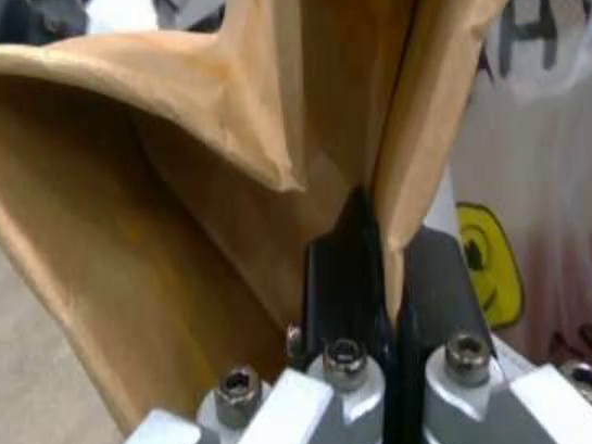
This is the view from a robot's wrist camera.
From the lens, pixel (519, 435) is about 0.073 meters away.
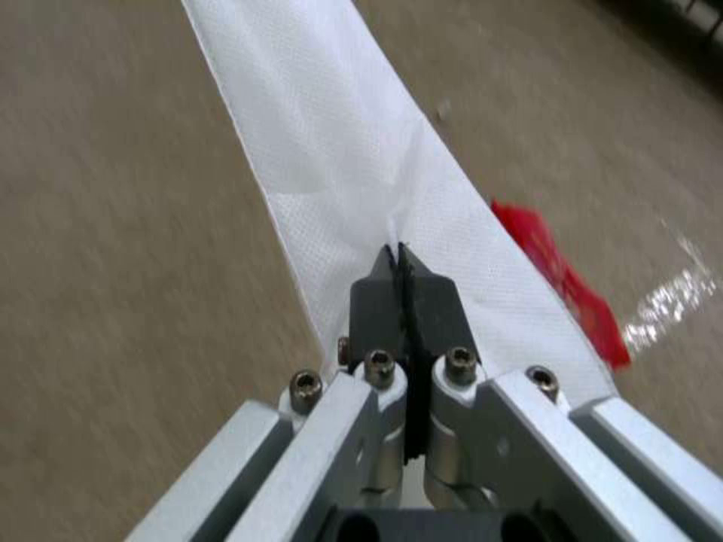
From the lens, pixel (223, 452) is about 0.070 meters away.
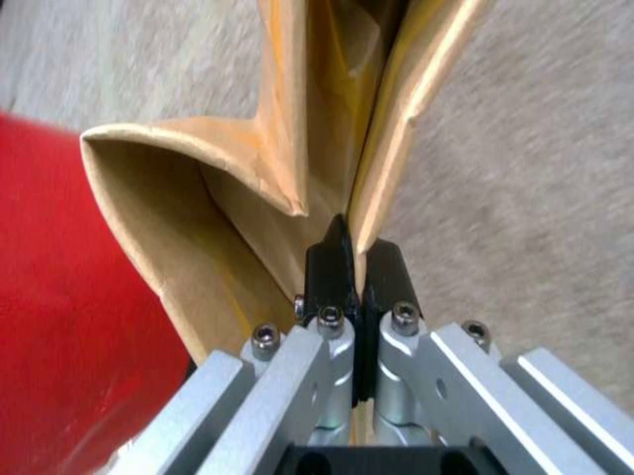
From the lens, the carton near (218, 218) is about 0.142 meters away.
